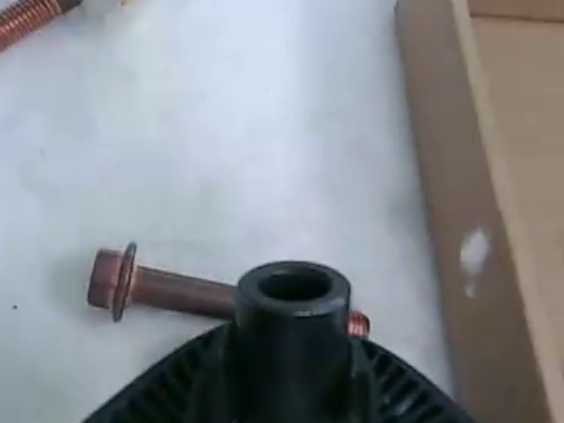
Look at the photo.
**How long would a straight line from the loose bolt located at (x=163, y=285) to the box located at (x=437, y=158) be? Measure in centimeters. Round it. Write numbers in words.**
nine centimetres

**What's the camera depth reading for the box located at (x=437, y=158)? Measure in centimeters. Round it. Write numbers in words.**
twenty centimetres

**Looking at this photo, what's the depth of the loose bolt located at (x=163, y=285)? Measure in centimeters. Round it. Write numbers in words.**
eighteen centimetres

